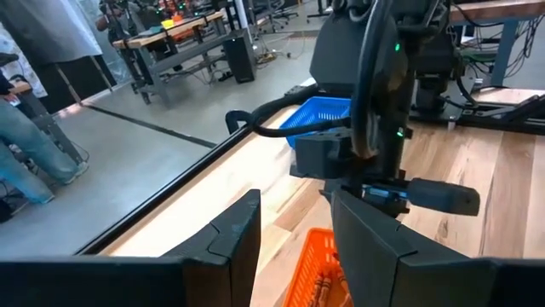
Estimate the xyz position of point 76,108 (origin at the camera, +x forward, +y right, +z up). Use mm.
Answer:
(4241, -3076, 730)

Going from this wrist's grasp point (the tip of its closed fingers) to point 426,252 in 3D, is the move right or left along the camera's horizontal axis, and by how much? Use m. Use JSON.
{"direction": "right", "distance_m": 0.023}

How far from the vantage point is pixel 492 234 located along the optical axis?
349 millimetres

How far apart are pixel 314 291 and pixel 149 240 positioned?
0.301 metres

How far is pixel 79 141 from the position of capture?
3243 millimetres

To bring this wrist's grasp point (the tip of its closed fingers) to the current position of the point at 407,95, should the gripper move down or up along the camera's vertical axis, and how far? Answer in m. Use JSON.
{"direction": "up", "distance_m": 0.074}

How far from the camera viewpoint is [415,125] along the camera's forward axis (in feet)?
1.898

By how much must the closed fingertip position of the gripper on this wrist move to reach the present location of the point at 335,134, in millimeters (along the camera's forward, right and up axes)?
(113, 40, 36)

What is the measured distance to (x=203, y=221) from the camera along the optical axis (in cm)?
48.2

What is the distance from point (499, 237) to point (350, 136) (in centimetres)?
28.6

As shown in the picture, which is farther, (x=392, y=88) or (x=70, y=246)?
(x=70, y=246)

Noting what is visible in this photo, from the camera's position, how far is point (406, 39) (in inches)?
9.27

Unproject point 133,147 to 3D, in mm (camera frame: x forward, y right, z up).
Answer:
(2794, -1435, 88)

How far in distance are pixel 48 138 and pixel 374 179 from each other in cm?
283.8

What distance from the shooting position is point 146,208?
1.735 feet

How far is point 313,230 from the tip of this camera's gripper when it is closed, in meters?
0.248

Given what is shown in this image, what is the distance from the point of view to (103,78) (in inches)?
175.38

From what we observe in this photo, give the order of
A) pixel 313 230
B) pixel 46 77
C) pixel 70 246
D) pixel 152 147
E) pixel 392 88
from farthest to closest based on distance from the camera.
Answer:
pixel 46 77, pixel 152 147, pixel 70 246, pixel 313 230, pixel 392 88

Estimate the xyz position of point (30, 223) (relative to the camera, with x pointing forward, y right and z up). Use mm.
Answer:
(2093, -1872, -515)

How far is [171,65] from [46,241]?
7.498ft

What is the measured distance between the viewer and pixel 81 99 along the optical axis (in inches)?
167.06

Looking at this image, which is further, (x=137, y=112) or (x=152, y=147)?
(x=137, y=112)

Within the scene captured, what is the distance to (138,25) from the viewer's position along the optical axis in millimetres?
3258

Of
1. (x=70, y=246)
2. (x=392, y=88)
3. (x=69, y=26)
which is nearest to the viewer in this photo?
(x=392, y=88)

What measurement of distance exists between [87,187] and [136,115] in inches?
56.61

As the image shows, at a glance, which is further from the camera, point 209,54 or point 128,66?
point 209,54

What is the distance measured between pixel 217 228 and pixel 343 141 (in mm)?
157
